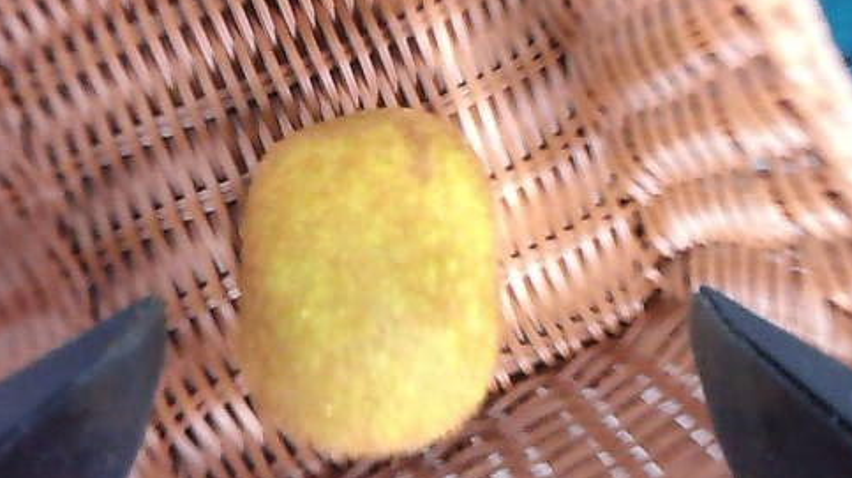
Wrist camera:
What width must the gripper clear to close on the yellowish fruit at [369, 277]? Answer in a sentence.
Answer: Edge to edge, the yellowish fruit at [369, 277] spans 5.2 cm.
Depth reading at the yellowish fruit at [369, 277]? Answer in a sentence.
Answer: The depth at the yellowish fruit at [369, 277] is 15.0 cm.
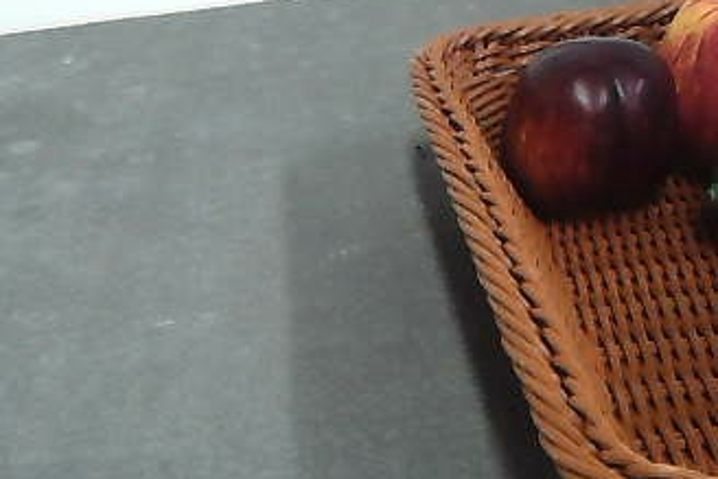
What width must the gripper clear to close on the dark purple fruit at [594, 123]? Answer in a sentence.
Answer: Edge to edge, the dark purple fruit at [594, 123] spans 5.9 cm.
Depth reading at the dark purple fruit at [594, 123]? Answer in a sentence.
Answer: The depth at the dark purple fruit at [594, 123] is 34.6 cm.
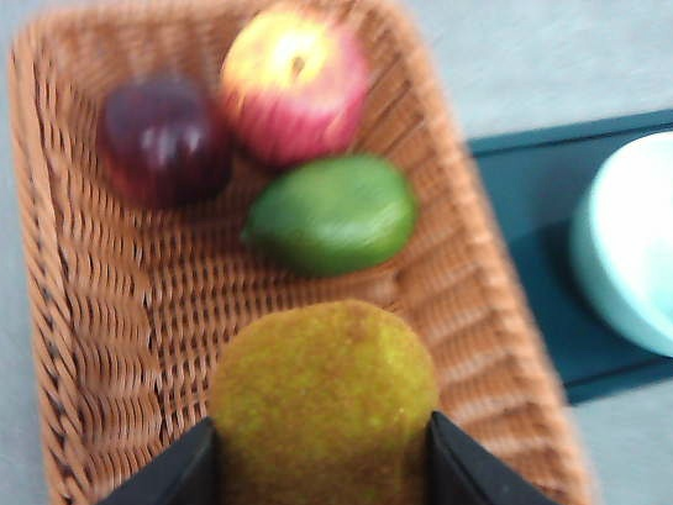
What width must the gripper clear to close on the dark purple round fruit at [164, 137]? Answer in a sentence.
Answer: Edge to edge, the dark purple round fruit at [164, 137] spans 5.6 cm.
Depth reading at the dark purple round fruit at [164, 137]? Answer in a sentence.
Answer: The depth at the dark purple round fruit at [164, 137] is 24.3 cm.
